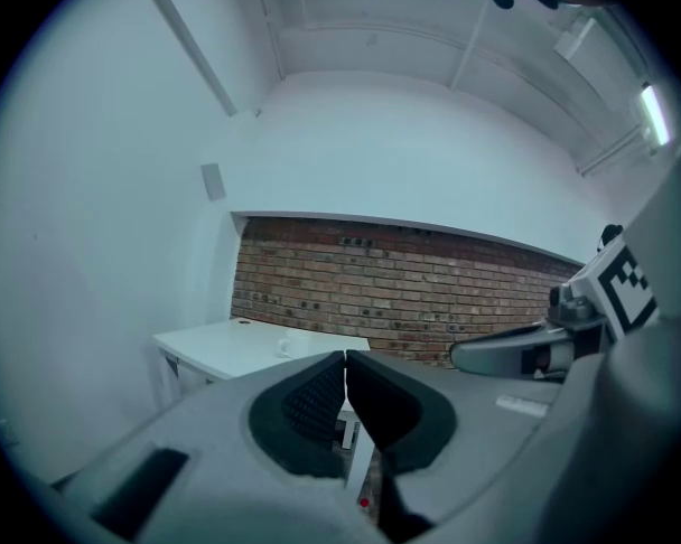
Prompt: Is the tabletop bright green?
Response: No, it's white.

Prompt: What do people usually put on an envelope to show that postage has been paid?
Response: A stamp

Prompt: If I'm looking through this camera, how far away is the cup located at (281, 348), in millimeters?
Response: It's 527 mm away.

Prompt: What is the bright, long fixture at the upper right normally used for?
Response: It is used to light up the room.

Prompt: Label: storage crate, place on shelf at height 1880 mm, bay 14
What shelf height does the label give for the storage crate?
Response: 1880 mm

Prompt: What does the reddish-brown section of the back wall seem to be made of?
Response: It seems to be made of bricks.

